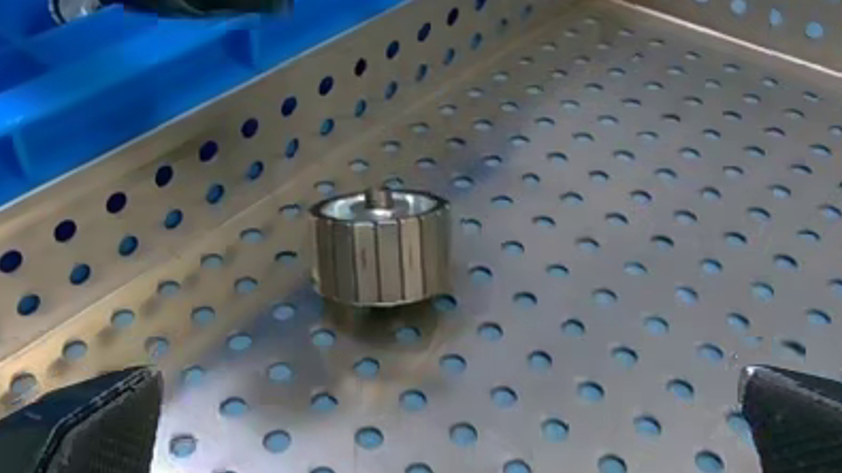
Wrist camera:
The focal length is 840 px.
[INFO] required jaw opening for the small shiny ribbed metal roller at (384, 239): 3.2 centimeters
